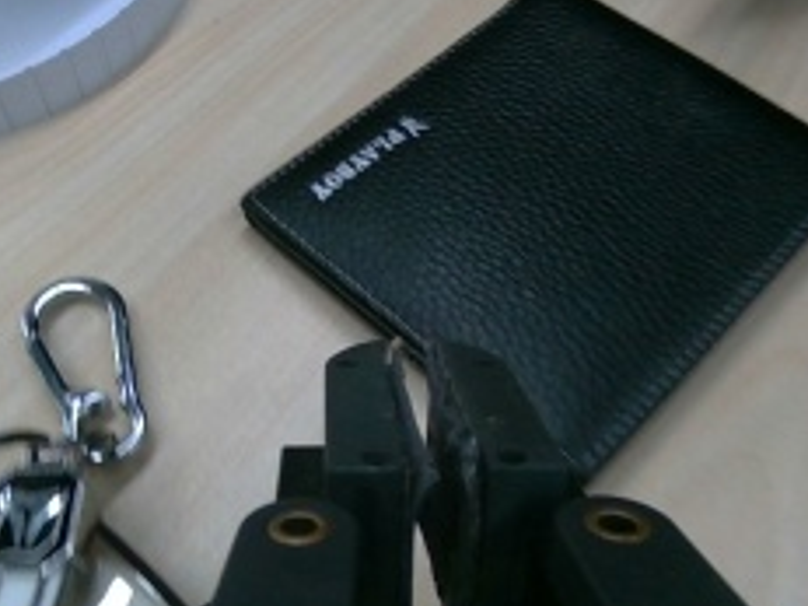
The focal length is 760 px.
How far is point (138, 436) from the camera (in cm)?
15.0
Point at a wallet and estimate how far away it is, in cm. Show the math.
Position in the image: (557, 204)
Edges: (413, 77), (724, 327)
Apparent size = √((724 − 413)² + (327 − 77)²) = 399 px
Actual size ≈ 9.3 cm
Distance = focal length × actual size ÷ apparent size = 760 × 9.3 ÷ 399 = 17.7 cm
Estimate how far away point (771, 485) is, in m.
0.152
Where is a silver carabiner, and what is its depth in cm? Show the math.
Position in the image: (106, 443)
Edges: (46, 381), (130, 359)
Apparent size = √((130 − 46)² + (381 − 359)²) = 87 px
Actual size ≈ 1.7 cm
Distance = focal length × actual size ÷ apparent size = 760 × 1.7 ÷ 87 = 14.9 cm
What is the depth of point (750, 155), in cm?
17.8
